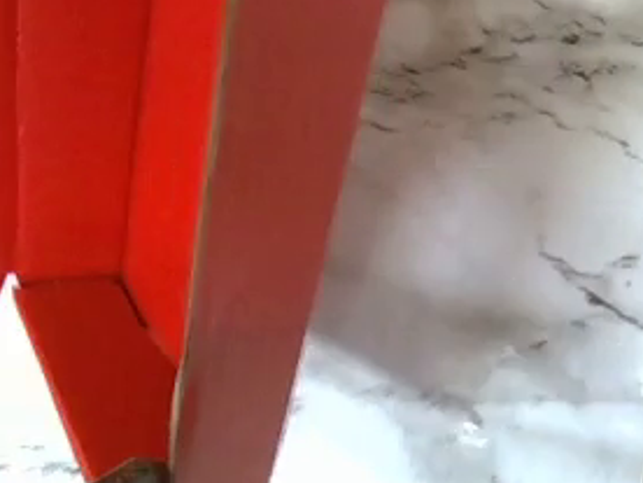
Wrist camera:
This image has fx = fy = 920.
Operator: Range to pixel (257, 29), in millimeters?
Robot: 107mm.
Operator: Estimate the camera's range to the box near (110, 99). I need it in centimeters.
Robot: 19.2cm.
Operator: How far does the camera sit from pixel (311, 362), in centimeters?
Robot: 21.7cm.
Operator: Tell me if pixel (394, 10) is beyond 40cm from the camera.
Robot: No.
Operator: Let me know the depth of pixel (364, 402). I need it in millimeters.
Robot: 210mm.
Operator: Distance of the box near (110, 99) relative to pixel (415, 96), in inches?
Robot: 2.4in.
